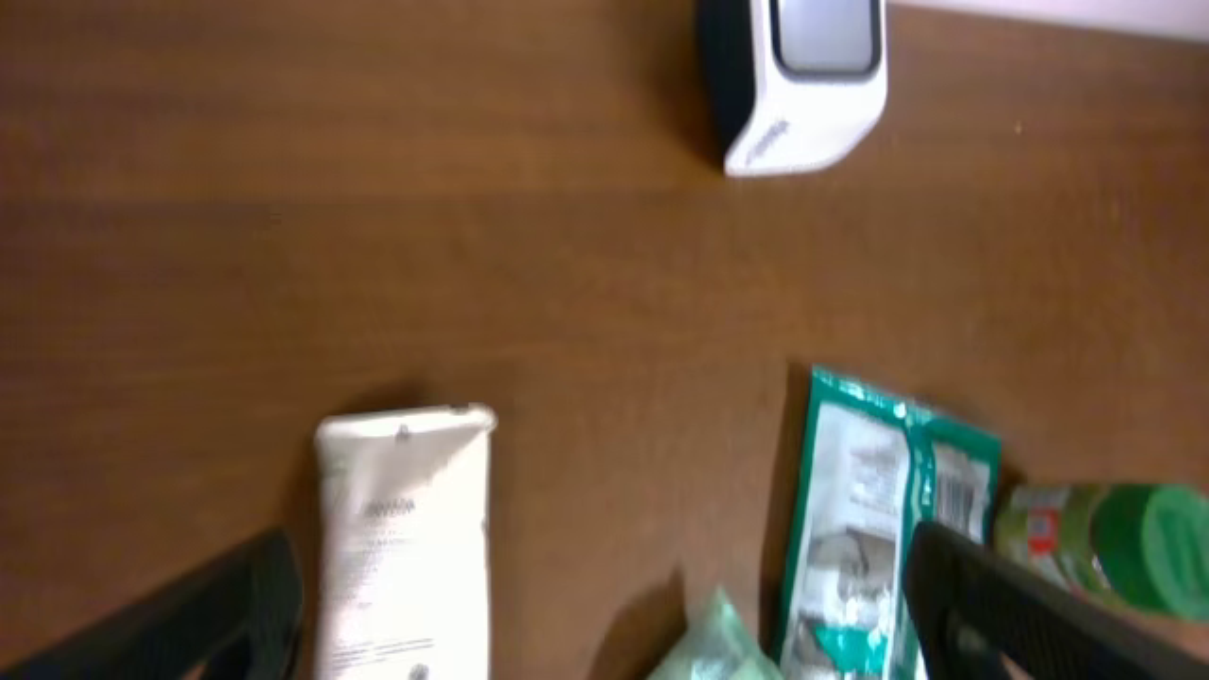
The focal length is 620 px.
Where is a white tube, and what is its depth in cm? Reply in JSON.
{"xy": [405, 622], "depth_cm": 23.3}
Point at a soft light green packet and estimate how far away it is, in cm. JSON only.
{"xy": [715, 652], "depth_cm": 28.0}
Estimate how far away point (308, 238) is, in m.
0.285
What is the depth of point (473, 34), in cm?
33.5
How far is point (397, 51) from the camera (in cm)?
31.9
